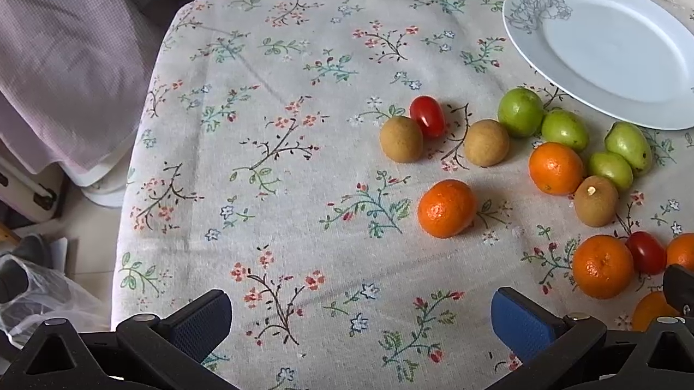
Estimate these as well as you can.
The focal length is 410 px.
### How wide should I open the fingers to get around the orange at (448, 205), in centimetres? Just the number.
3.2

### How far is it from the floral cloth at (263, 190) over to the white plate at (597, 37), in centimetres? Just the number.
29.9

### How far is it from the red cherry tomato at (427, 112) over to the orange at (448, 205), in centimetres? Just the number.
7.7

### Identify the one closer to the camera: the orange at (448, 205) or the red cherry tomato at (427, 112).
orange

